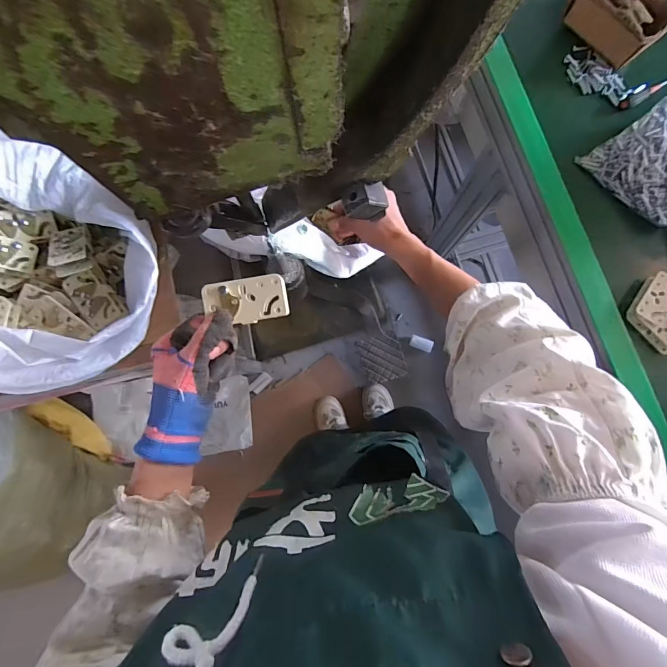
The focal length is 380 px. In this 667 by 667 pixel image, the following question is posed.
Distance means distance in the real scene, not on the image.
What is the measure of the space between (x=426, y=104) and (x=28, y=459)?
1245mm

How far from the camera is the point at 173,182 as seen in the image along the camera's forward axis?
0.516 ft

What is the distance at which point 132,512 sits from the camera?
343 millimetres

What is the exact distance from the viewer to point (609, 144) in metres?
0.59

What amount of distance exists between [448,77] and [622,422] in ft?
0.78

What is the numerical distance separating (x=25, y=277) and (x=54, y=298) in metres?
0.06

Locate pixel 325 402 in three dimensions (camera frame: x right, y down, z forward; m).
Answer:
(-0.027, 0.236, 1.348)

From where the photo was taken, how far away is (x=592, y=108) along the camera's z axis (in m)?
0.61

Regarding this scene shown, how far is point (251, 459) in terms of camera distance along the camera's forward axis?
53.53 inches

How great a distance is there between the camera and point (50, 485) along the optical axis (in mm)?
1068

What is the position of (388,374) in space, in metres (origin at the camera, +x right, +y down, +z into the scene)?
(0.183, 0.130, 1.252)

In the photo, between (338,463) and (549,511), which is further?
(338,463)

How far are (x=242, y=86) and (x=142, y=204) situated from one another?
0.07 metres

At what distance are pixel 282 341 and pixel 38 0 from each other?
51.19 inches

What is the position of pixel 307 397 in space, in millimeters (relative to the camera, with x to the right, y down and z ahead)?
(-94, 225, 1391)

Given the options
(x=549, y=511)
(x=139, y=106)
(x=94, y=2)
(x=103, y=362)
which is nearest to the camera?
(x=94, y=2)

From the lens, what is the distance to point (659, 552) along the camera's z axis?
18.3 centimetres

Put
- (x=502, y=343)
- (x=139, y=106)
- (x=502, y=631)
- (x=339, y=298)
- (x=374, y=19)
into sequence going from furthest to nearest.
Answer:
(x=339, y=298) → (x=502, y=343) → (x=502, y=631) → (x=374, y=19) → (x=139, y=106)

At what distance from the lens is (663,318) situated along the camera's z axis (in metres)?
0.55

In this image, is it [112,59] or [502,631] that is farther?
[502,631]

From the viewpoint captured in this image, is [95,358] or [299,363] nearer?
[95,358]

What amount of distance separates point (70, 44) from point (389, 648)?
0.23m

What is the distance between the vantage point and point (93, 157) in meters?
0.13
